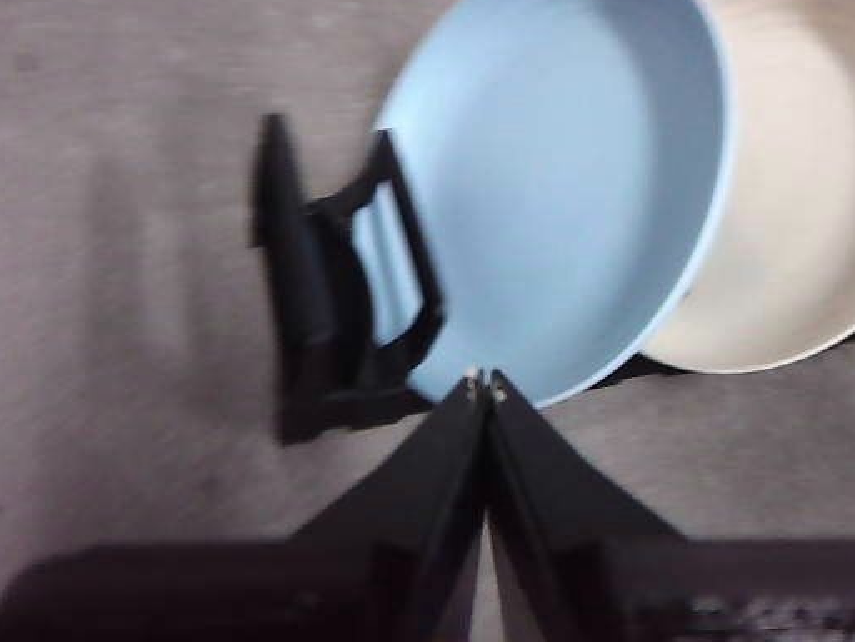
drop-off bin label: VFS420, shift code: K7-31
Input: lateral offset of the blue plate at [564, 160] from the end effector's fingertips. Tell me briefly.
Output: That's 1.4 in to the right.
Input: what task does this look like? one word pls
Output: dishes
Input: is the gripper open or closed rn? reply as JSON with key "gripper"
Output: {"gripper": "closed"}
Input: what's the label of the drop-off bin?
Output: The drop-off bin label is VFS420.
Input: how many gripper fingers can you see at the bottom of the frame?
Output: two fingers
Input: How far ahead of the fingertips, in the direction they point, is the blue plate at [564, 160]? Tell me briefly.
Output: Looks like 8.2 in.
